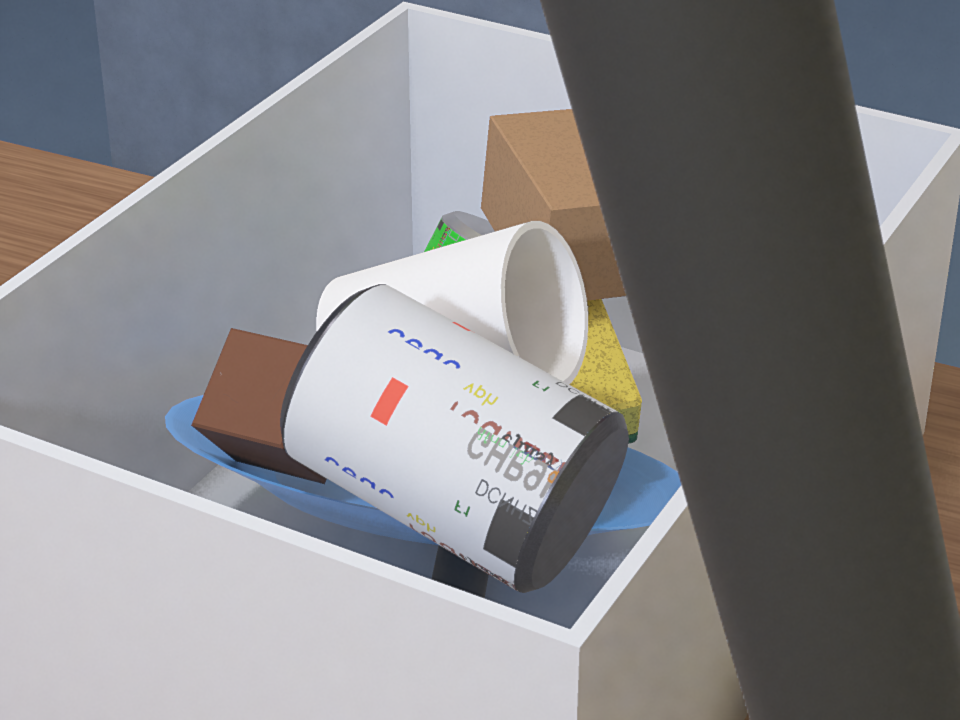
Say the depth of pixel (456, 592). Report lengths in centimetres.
About 66.2 cm
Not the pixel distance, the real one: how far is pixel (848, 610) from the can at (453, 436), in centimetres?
About 28.0 cm
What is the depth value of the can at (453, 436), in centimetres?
About 71.2 cm
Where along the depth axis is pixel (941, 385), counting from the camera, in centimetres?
About 106.1 cm
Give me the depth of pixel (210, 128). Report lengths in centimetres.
About 247.0 cm
